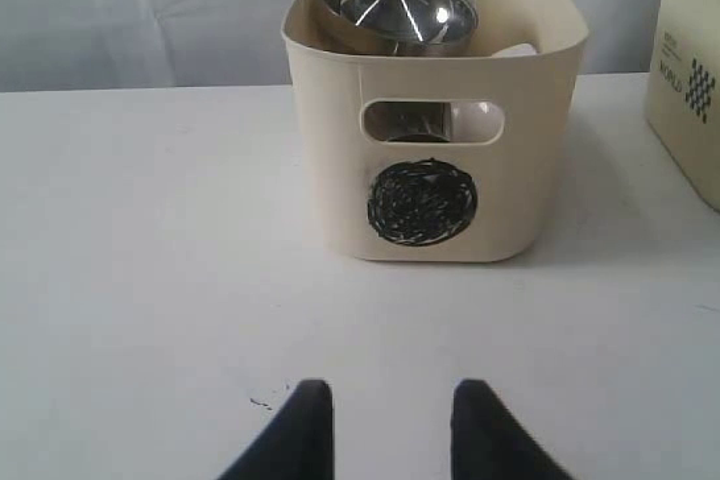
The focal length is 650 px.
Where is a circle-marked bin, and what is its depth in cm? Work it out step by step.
Position in the image: (426, 216)
Opposite edges: (298, 114), (566, 114)
Apparent span = 566 - 298 = 268 px
True span ~ 14.8 cm
Depth = focal length * true span / apparent span = 650 * 14.8 / 268 = 35.9 cm
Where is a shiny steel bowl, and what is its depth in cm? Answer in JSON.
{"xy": [393, 5], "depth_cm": 48.4}
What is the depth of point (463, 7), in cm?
47.9
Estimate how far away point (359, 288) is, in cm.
40.7
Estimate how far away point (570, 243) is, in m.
0.447
